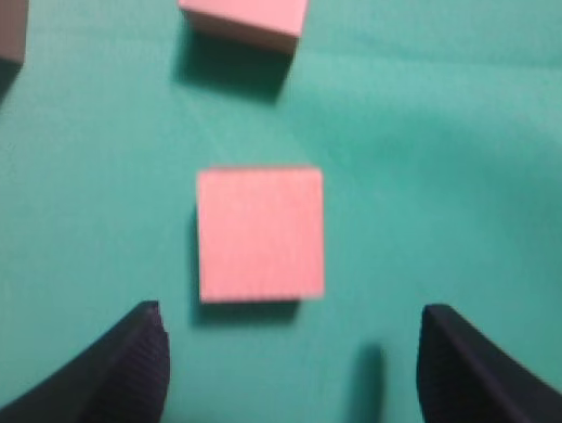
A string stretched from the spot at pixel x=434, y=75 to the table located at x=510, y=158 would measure 0.04 metres.
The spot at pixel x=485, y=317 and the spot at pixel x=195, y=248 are 0.09 metres apart.
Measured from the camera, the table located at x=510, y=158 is 0.16 metres away.
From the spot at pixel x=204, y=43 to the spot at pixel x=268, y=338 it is 0.09 metres.
